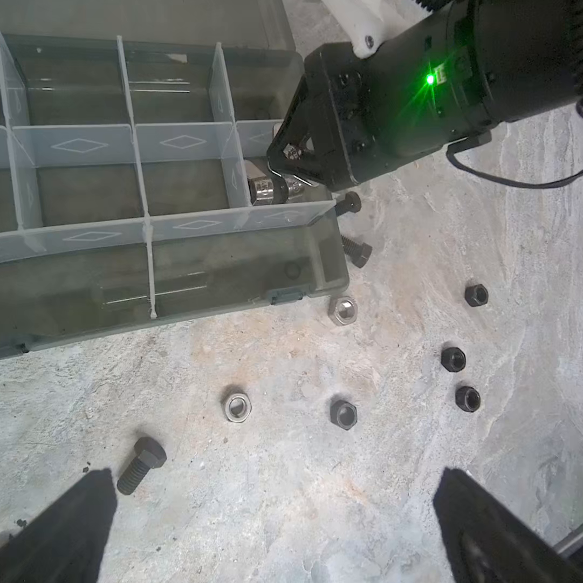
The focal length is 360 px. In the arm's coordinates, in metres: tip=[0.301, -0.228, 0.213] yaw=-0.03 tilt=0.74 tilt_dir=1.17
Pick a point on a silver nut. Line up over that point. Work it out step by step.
Silver nut: at (238, 406)
Spot straight below the gripper: (188, 406)
Error right in the image ~ 0.039 m
Error up in the image ~ -0.002 m
Image right, in the arm's axes = (cos(yaw), sin(yaw)) = (cos(-0.03), sin(-0.03)) = (1.000, -0.030)
Image up, in the arm's axes = (-sin(yaw), cos(yaw)) = (0.030, 1.000)
Move = error right * image right + error up * image up = 0.039 * (1.000, -0.030) + (-0.002) * (0.030, 1.000) = (0.039, -0.003) m
Target = tip + move = (0.301, -0.228) + (0.039, -0.003) = (0.340, -0.231) m
Distance to move = sqrt(0.039**2 + (-0.003)**2) = 0.039 m
Lined up before moving (within 0.02 m)? 0.039 >= 0.02, so no
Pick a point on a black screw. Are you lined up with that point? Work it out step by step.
Black screw: at (141, 463)
Spot straight below the gripper: (188, 406)
Error right in the image ~ -0.033 m
Error up in the image ~ -0.033 m
Image right, in the arm's axes = (cos(yaw), sin(yaw)) = (cos(-0.03), sin(-0.03)) = (1.000, -0.030)
Image up, in the arm's axes = (-sin(yaw), cos(yaw)) = (0.030, 1.000)
Move = error right * image right + error up * image up = -0.033 * (1.000, -0.030) + (-0.033) * (0.030, 1.000) = (-0.034, -0.032) m
Target = tip + move = (0.301, -0.228) + (-0.034, -0.032) = (0.267, -0.260) m
Distance to move = sqrt((-0.034)**2 + (-0.032)**2) = 0.047 m
Lined up (within 0.02 m)? 0.047 >= 0.02, so no
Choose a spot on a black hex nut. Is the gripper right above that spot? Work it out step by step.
Black hex nut: at (343, 414)
Spot straight below the gripper: (188, 406)
Error right in the image ~ 0.134 m
Error up in the image ~ -0.012 m
Image right, in the arm's axes = (cos(yaw), sin(yaw)) = (cos(-0.03), sin(-0.03)) = (1.000, -0.030)
Image up, in the arm's axes = (-sin(yaw), cos(yaw)) = (0.030, 1.000)
Move = error right * image right + error up * image up = 0.134 * (1.000, -0.030) + (-0.012) * (0.030, 1.000) = (0.134, -0.016) m
Target = tip + move = (0.301, -0.228) + (0.134, -0.016) = (0.435, -0.244) m
Distance to move = sqrt(0.134**2 + (-0.016)**2) = 0.135 m
Lined up (within 0.02 m)? 0.135 >= 0.02, so no
